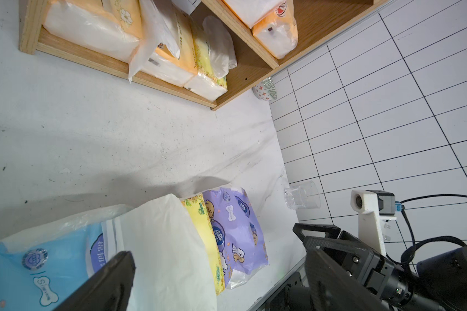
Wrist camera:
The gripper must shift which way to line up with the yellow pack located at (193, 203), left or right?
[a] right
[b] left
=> b
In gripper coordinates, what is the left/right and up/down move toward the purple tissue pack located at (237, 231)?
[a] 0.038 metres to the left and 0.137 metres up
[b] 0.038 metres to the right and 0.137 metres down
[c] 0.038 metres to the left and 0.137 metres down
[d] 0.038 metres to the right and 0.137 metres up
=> b
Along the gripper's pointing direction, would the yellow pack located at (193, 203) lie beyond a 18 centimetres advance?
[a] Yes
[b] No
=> b
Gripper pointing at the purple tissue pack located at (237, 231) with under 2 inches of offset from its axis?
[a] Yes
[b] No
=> b
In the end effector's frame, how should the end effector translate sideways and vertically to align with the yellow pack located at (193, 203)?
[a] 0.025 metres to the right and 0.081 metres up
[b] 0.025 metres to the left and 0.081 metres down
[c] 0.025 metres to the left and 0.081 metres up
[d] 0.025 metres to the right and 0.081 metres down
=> b
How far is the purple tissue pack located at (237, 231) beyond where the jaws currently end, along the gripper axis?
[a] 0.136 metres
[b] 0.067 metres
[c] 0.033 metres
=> a
